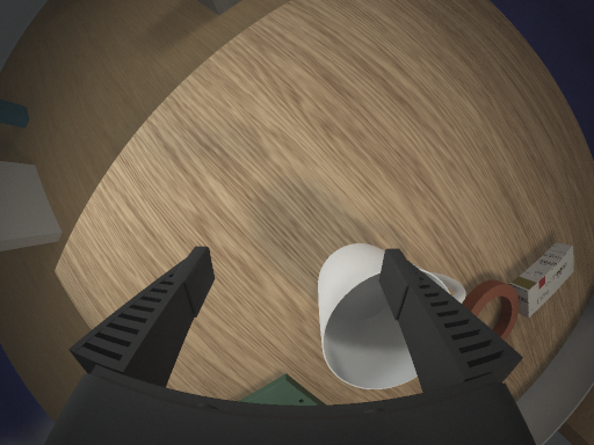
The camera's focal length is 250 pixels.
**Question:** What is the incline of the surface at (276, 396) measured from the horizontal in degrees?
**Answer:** 0°

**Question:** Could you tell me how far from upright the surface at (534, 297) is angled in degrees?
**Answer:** 88°

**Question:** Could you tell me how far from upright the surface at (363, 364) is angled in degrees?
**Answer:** 1°

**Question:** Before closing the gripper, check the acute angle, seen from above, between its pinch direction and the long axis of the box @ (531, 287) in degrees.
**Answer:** 24°

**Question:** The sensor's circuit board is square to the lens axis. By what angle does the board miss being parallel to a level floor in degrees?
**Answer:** 4°

